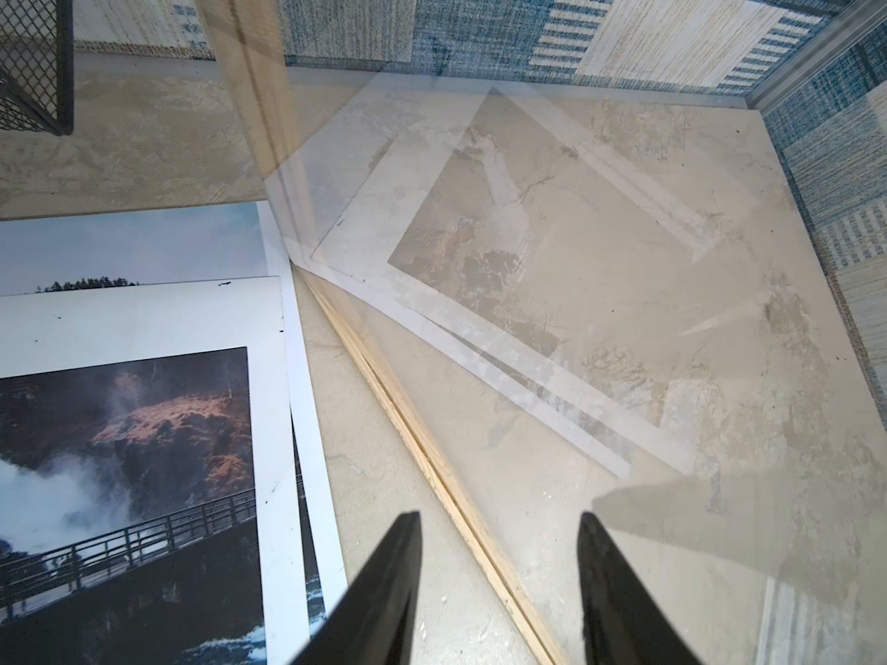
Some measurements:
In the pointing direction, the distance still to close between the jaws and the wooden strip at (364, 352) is 20 centimetres.
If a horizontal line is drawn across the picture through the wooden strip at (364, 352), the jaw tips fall below it.
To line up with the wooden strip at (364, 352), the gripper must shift left.
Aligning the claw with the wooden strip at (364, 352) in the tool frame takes 11 centimetres to the left and 7 centimetres down.
